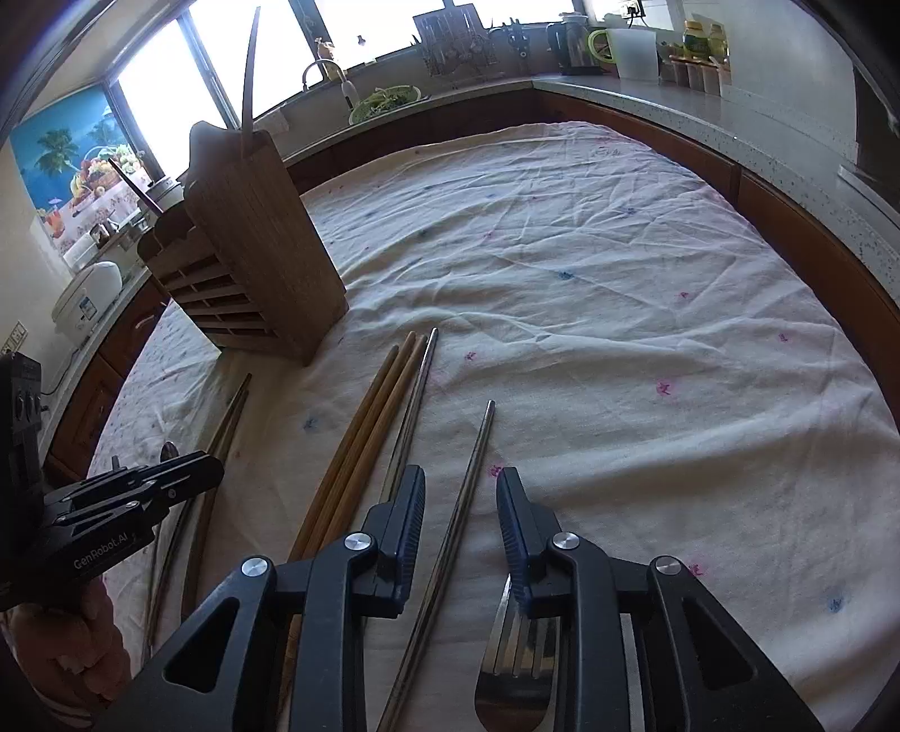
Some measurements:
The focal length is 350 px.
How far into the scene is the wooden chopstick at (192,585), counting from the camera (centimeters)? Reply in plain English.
13.1 cm from the camera.
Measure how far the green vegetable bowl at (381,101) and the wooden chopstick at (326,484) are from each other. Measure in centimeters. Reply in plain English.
Around 148.3 cm, point to point.
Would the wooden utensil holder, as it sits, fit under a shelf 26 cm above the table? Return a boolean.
True
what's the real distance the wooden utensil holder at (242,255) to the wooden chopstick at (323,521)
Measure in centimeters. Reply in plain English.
The distance is about 14.5 cm.
